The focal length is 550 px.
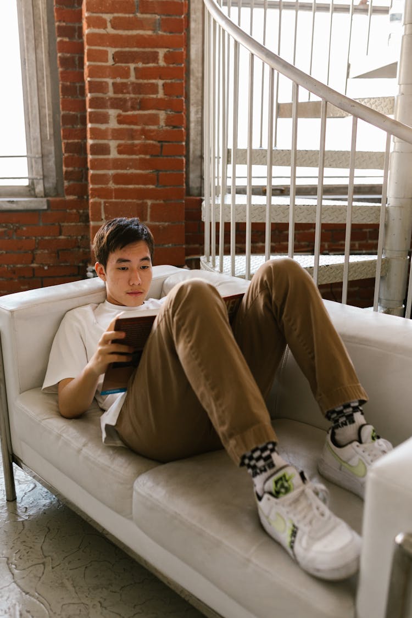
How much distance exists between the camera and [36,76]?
3096 mm

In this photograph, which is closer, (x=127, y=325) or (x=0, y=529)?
(x=127, y=325)

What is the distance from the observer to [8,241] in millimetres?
3170

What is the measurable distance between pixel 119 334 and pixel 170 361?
151 mm

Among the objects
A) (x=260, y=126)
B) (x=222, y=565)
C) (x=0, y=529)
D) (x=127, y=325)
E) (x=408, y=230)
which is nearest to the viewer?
(x=222, y=565)

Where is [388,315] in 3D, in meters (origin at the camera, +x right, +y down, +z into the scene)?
(0.51, 0.02, 1.55)

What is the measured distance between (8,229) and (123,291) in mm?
1758

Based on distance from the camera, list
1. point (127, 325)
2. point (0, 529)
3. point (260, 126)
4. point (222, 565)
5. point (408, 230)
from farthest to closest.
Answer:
point (260, 126) → point (408, 230) → point (0, 529) → point (127, 325) → point (222, 565)

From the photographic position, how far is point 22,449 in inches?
66.6

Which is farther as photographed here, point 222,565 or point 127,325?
point 127,325

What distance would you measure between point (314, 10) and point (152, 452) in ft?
9.19

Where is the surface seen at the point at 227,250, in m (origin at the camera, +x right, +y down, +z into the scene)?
(0.13, -0.34, 3.22)

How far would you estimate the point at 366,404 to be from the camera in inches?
54.8

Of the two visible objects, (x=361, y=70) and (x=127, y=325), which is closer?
(x=127, y=325)

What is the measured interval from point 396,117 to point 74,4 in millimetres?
1797

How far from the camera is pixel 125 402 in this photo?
4.33ft

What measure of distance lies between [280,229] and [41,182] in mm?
1465

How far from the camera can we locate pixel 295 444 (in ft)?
4.58

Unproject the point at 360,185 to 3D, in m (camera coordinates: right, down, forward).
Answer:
(0.85, -0.68, 3.04)

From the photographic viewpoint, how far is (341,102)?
1.87m

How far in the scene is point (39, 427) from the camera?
1.54m

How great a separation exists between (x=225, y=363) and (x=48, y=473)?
30.9 inches

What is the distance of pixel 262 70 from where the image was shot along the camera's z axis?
2.95m
